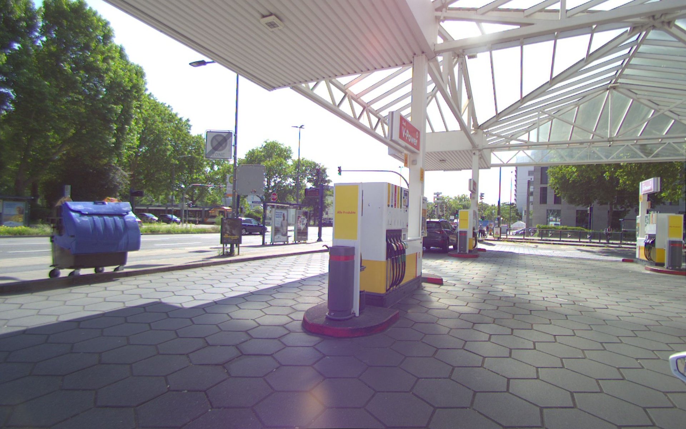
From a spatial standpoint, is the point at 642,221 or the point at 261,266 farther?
the point at 642,221

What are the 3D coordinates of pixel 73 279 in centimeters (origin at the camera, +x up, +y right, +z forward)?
(-113, -520, 671)

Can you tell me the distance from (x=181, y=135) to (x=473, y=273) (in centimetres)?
5796

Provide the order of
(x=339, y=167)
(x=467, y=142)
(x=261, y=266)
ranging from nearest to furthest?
(x=261, y=266)
(x=467, y=142)
(x=339, y=167)

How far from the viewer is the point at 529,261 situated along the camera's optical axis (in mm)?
12656

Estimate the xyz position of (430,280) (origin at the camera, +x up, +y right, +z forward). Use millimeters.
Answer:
(-1407, 1954, 8072)

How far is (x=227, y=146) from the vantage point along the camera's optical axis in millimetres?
13076

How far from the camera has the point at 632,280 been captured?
903cm

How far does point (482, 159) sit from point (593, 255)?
7.53 m

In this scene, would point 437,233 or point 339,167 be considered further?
point 339,167

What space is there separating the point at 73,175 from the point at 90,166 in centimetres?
183

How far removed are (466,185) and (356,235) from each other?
39.7ft

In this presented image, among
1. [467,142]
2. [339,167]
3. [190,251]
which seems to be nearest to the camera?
[190,251]

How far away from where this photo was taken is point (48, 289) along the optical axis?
6262 millimetres

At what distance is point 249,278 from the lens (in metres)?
8.32

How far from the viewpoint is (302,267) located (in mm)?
9668

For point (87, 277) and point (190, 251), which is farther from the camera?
point (190, 251)

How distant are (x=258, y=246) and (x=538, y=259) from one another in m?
12.4

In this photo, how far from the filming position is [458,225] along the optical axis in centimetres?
1476

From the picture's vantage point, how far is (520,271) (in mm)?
10076

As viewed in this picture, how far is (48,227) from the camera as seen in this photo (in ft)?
23.4

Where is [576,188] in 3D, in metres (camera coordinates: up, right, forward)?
(4.40, 36.98, 56.45)

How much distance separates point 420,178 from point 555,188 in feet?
199
